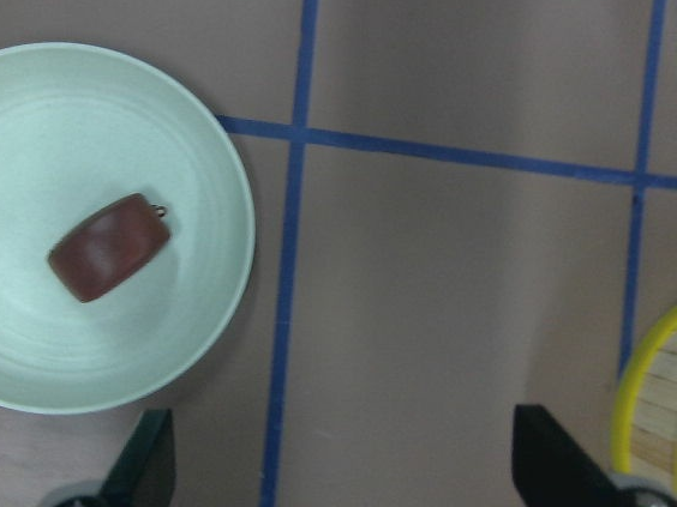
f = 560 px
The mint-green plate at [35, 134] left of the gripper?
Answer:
Yep.
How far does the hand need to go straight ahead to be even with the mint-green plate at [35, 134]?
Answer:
Approx. 0.164m.
